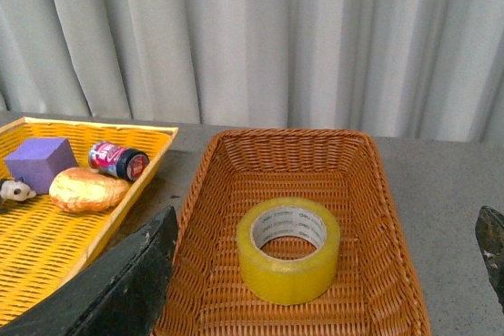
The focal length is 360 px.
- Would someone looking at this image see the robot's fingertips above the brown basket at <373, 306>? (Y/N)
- Y.
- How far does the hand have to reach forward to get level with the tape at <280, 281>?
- Approx. 15.3 centimetres.
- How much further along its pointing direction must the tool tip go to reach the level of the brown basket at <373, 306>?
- 14.9 centimetres or so.
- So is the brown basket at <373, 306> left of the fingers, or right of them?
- My answer: right.
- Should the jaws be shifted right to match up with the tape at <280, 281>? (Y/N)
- N
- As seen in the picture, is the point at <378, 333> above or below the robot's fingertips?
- In the picture, the point at <378, 333> is below the robot's fingertips.
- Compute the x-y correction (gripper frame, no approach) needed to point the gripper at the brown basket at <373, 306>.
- It's 7.5 centimetres to the right and 25.8 centimetres down.
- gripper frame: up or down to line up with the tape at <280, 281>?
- To aim directly at the tape at <280, 281>, the end effector must shift, in its own frame, down.
